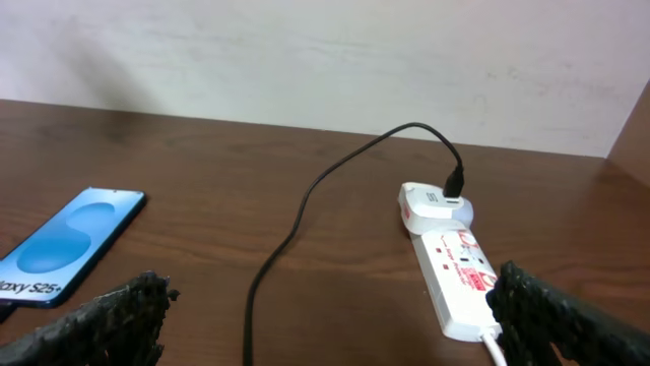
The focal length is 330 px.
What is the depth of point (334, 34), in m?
0.535
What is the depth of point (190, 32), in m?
0.535
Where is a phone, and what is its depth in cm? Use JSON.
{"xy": [46, 267], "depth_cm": 28.1}
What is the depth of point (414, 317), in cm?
28.5
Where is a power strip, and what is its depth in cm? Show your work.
Location: (437, 217)
Endpoints: (427, 185), (482, 341)
Size in pixels = √((482 - 427)² + (341 - 185)²) = 165 px
Actual size ≈ 16.1 cm
Depth = focal length × actual size / size in pixels = 330 × 16.1 / 165 = 32.2 cm
